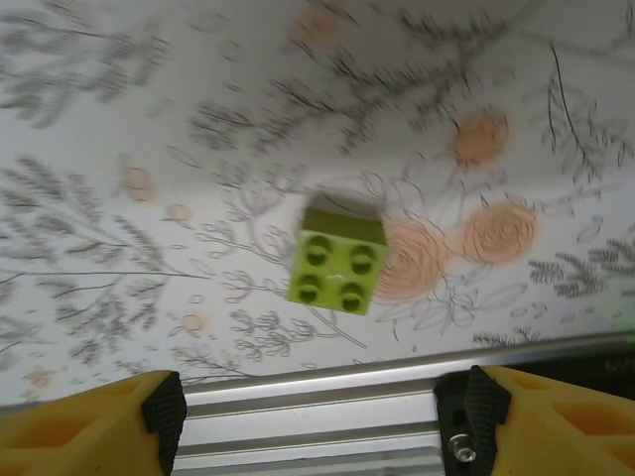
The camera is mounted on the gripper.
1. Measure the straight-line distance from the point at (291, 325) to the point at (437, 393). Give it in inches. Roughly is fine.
3 inches.
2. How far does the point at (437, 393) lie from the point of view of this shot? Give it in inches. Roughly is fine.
7 inches.
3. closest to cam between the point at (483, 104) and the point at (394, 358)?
The point at (483, 104).
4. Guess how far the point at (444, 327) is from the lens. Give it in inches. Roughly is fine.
7 inches.
